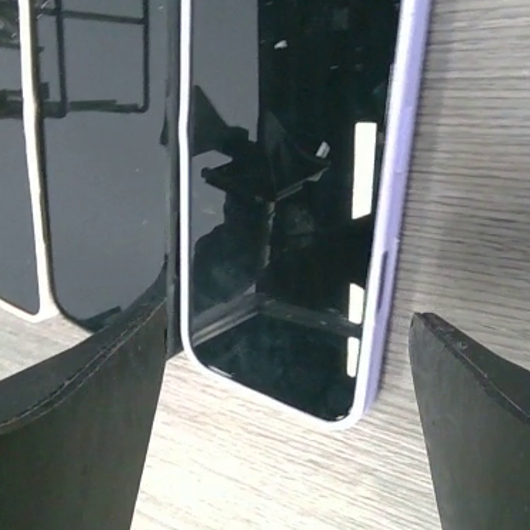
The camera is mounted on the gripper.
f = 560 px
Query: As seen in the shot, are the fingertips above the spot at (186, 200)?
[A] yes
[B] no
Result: B
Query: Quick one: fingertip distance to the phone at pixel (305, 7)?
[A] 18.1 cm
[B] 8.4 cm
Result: B
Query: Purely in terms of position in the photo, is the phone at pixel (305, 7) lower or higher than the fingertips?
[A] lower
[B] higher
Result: B
